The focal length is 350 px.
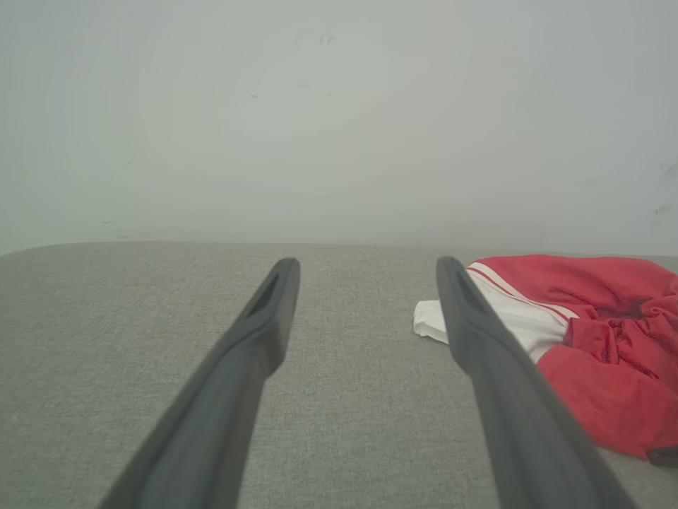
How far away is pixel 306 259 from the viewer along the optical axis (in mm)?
425

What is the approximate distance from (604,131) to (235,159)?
0.68 metres

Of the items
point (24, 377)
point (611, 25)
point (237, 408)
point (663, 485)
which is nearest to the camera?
point (237, 408)

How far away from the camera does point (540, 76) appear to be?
0.54m

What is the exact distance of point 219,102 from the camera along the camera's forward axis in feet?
1.80

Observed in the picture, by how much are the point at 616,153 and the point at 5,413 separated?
2.936ft

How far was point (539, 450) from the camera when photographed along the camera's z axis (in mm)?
53

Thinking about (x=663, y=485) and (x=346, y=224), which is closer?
(x=663, y=485)

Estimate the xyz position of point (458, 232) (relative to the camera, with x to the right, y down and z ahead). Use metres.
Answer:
(0.239, -0.043, 0.673)

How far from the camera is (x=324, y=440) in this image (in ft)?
0.72

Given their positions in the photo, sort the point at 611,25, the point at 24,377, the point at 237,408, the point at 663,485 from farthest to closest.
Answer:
the point at 611,25
the point at 24,377
the point at 663,485
the point at 237,408

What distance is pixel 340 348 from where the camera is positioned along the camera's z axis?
11.27 inches

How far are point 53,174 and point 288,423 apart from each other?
618mm

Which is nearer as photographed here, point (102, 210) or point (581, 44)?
point (581, 44)

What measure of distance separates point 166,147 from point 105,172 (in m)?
0.11

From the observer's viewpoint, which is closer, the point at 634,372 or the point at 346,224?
the point at 634,372

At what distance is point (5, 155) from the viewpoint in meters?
0.58

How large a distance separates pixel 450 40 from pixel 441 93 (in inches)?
3.11

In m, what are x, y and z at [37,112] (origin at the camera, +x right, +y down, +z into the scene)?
(-0.461, -0.217, 0.550)

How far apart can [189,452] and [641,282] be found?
364 millimetres

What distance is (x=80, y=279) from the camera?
1.219 feet

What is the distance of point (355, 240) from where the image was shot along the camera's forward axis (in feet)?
2.20

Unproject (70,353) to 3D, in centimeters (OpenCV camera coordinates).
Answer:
(-20.3, 7.5, 27.9)
